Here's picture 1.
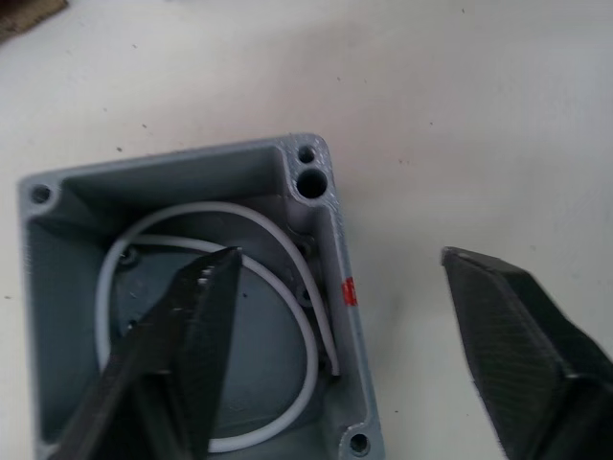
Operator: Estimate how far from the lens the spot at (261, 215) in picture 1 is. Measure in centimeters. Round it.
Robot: Approximately 11cm.
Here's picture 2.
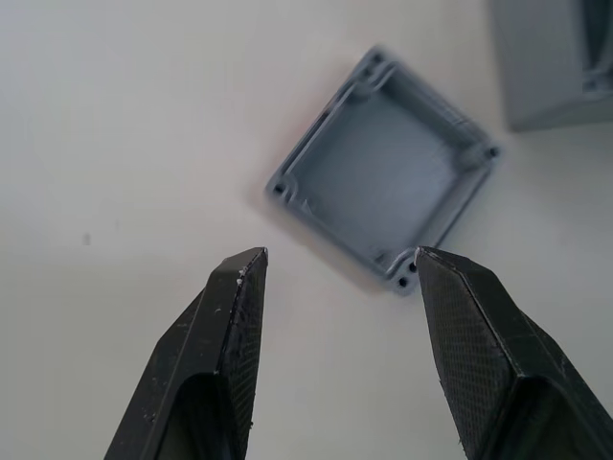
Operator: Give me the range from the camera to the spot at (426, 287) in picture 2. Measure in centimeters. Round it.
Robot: Approximately 9cm.
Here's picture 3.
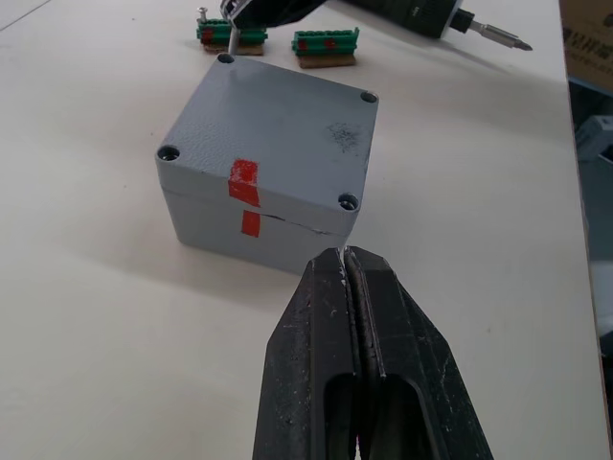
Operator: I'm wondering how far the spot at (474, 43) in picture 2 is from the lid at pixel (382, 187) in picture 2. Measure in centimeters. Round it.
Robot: Approximately 8cm.
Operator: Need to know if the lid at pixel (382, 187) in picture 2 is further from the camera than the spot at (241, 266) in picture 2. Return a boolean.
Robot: True
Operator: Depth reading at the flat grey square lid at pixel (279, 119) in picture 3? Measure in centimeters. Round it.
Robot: Approximately 15cm.
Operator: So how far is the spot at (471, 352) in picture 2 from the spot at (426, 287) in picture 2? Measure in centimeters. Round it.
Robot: Approximately 3cm.
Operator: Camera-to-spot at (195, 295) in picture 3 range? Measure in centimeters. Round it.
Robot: Approximately 17cm.
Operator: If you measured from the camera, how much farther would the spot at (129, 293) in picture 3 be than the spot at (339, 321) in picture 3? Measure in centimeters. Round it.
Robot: Approximately 10cm.
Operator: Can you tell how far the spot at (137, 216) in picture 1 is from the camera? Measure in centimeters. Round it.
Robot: Approximately 10cm.
